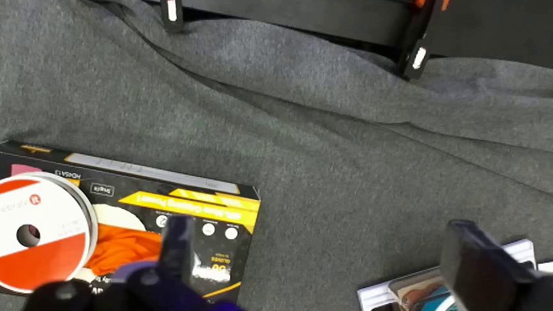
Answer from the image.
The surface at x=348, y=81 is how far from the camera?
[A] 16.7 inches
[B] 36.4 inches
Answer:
[A] 16.7 inches
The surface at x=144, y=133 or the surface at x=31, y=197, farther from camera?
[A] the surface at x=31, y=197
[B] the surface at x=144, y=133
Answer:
[B] the surface at x=144, y=133
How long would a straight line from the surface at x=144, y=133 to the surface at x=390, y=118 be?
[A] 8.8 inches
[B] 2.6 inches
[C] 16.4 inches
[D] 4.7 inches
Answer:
[A] 8.8 inches
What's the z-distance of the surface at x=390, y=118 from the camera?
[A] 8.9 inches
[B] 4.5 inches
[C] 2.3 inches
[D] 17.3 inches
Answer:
[D] 17.3 inches
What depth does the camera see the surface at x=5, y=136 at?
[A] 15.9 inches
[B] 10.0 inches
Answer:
[A] 15.9 inches
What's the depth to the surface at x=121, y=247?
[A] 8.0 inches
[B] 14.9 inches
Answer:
[B] 14.9 inches
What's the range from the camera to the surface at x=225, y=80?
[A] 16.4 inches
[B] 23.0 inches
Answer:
[A] 16.4 inches
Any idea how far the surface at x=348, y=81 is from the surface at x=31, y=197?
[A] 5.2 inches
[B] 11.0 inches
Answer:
[B] 11.0 inches
